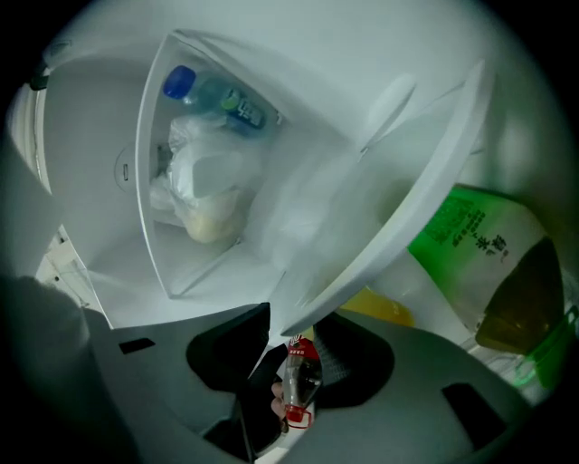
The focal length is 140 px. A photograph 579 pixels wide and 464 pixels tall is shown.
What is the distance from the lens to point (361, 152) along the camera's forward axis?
0.241m

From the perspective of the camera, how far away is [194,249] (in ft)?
1.163

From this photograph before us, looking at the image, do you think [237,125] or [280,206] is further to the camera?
[280,206]

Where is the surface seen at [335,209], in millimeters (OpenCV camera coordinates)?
(109, -57, 311)

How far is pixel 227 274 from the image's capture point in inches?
13.77

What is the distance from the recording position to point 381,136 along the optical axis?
0.431 feet

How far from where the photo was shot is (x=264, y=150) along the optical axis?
29.4cm

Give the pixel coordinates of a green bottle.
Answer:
(469,244)

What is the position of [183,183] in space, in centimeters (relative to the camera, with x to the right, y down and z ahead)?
(-15.8, -7.5, 16.7)

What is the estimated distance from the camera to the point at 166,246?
0.313 metres

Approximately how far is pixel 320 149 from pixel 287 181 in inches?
4.32

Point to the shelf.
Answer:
(408, 190)

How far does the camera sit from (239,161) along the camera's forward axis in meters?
0.241

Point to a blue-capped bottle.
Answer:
[204,91]

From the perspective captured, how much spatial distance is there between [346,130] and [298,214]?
21.9 cm

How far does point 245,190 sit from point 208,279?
0.244 m

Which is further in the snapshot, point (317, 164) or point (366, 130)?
point (317, 164)

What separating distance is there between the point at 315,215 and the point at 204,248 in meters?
0.334

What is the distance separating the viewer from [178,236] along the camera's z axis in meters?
0.360
